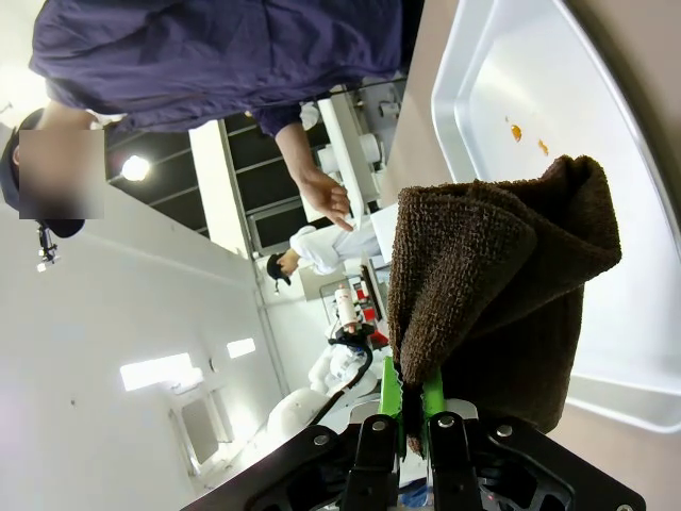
Looking through the camera, pixel 128,229 is about 283.5 cm away.
In camera coordinates, pixel 111,463 has a depth of 173.2 cm.
The estimated distance from pixel 111,463 to pixel 128,229 is 183.5 cm.
From the look of it, pixel 532,146 is 29.5 cm from the camera.
From the camera, pixel 259,77 is more distant than pixel 445,319 by 45.9 cm.
From the look of it, pixel 414,176 is 73.2 cm from the camera.
Pixel 592,203 sits 11.0 cm from the camera.
